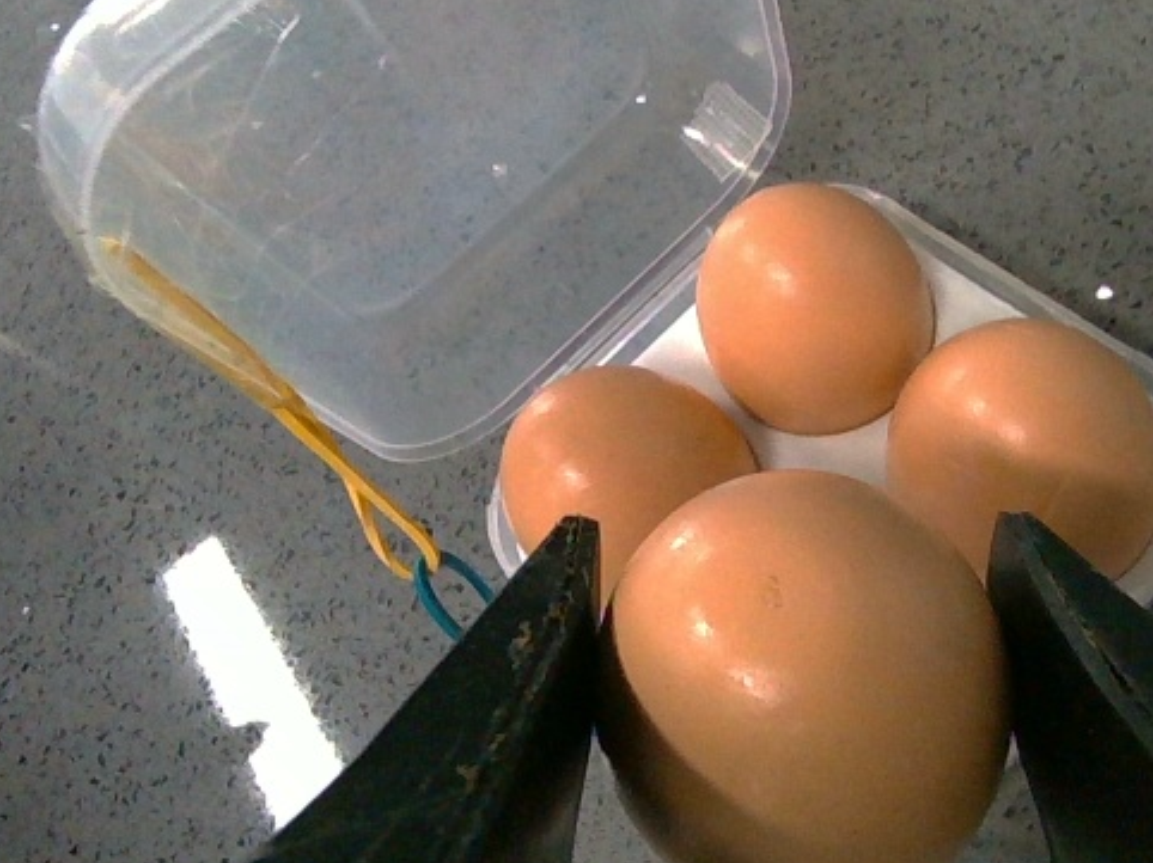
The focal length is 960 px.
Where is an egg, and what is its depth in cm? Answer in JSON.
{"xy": [804, 727], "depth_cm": 7.8}
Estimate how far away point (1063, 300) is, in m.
0.206
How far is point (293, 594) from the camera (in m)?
0.230
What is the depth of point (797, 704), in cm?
7.9
